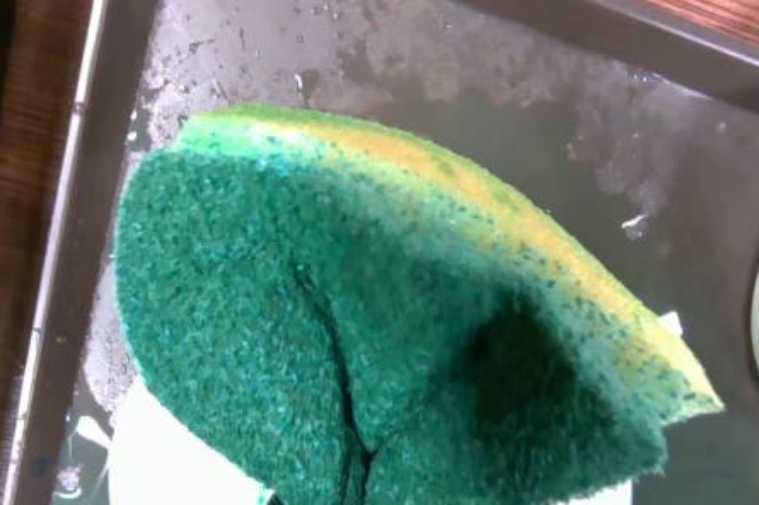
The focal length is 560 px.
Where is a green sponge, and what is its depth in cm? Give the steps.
Pixel: (394, 345)
Opposite edges: (173, 145), (562, 498)
Apparent span = √((562 - 173)² + (498 - 145)²) = 525 px
Actual span ≈ 6.5 cm
Depth = focal length · actual span / apparent span = 560 · 6.5 / 525 = 6.9 cm
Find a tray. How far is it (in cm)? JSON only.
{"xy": [652, 127], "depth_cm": 19.5}
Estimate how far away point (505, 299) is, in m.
0.066
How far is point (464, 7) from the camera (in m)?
0.182
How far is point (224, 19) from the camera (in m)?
0.180
